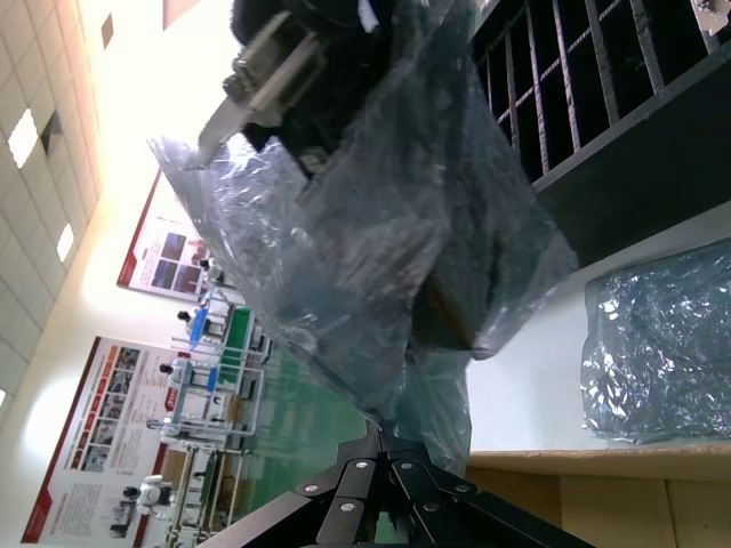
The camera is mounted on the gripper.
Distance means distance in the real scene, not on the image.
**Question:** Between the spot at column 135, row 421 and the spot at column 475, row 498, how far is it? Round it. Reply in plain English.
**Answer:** Estimated: 7.4 meters.

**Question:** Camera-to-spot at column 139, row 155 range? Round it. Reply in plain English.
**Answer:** I'd say 7.3 meters.

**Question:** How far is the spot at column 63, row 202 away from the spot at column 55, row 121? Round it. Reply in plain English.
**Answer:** About 1.3 meters.

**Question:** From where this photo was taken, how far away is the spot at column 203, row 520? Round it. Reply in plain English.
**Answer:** The camera is 5.5 meters from the spot at column 203, row 520.

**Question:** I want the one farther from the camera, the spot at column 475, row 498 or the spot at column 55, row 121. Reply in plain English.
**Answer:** The more distant is the spot at column 55, row 121.

